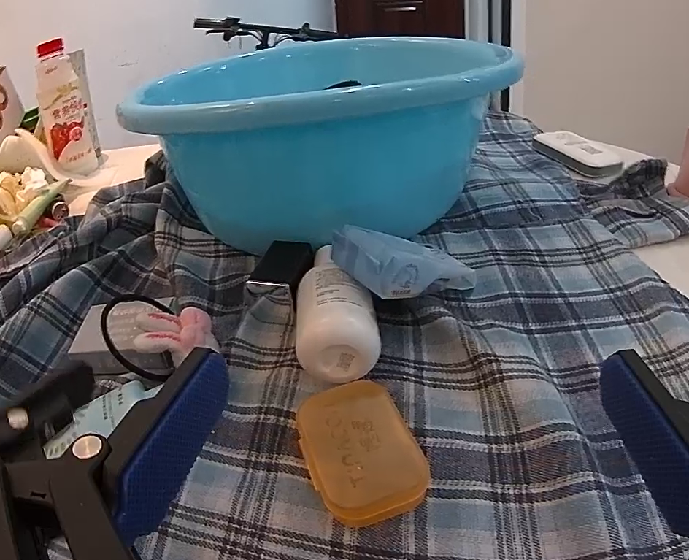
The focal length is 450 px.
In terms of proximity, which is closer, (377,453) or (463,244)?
(377,453)

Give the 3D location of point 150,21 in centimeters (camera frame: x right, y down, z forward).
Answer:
(-68.5, -81.8, 121.4)

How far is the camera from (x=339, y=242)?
0.222 m

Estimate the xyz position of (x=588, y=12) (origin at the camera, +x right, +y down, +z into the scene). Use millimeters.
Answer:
(791, -881, 1125)

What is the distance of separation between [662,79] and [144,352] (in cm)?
173.2

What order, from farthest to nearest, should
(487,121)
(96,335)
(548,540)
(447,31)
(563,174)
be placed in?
(447,31)
(487,121)
(563,174)
(96,335)
(548,540)

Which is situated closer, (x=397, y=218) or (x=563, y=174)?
(x=397, y=218)

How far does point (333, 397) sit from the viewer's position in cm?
18.5

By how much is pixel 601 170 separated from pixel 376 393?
0.321 m

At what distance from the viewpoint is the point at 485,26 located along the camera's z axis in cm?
273.2

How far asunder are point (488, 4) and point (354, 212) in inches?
120.24

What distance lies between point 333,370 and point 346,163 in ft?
0.344

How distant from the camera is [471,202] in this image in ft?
1.076

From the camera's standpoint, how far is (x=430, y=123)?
22.6 cm

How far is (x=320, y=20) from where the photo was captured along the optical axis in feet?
10.257

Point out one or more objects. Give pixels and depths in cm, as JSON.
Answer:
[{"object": "pale blue packet", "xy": [393, 265], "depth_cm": 20.3}, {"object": "amber translucent case", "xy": [362, 451], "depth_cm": 16.2}, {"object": "blue basin", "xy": [320, 139], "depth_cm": 21.3}, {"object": "white bottle", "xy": [338, 320], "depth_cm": 19.7}, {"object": "black cap", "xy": [280, 270], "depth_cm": 25.0}, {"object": "plaid cloth", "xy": [561, 349], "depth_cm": 21.0}]

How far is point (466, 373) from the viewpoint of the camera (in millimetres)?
207

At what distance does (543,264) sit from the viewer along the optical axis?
266 mm
